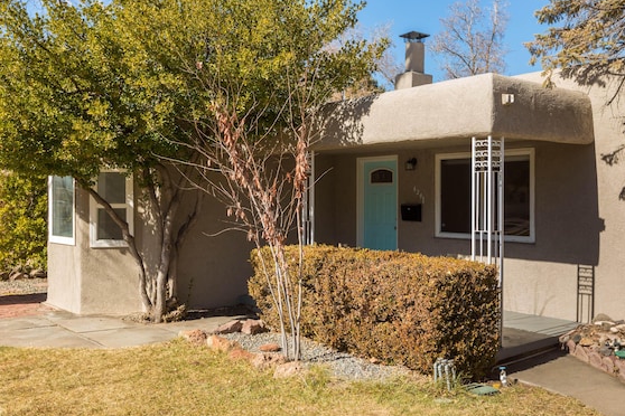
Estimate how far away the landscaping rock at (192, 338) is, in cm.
746.5
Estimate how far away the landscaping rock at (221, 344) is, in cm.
709.8
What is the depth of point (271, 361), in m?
6.488
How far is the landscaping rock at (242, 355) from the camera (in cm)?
673.8
